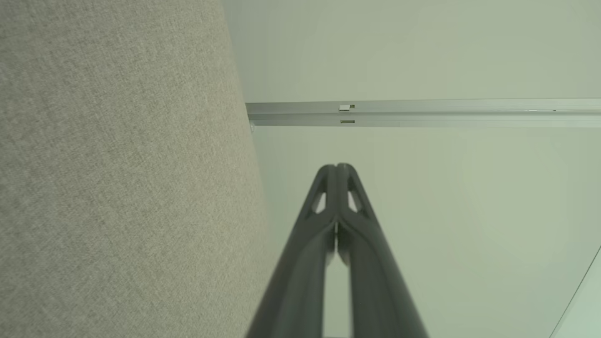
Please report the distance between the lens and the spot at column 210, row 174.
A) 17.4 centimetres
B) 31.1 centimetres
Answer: B
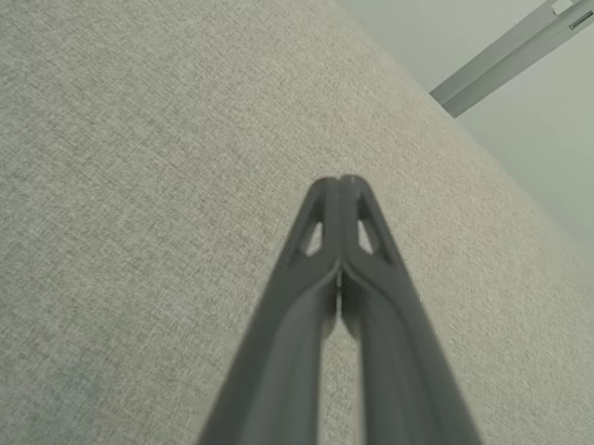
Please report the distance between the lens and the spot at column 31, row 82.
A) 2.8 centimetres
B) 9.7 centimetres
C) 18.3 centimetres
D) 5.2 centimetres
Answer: C
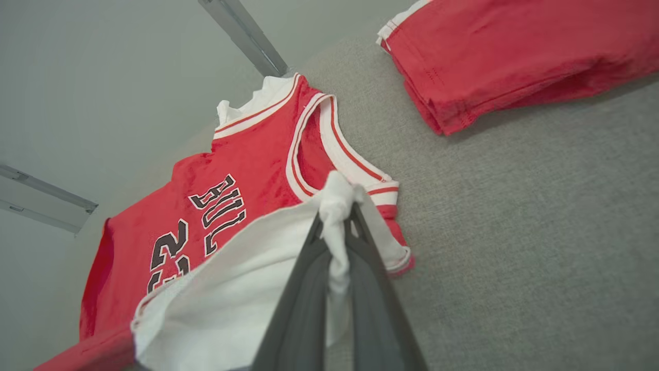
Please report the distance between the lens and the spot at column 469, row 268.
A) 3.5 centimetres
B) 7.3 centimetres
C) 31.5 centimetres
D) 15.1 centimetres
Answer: D
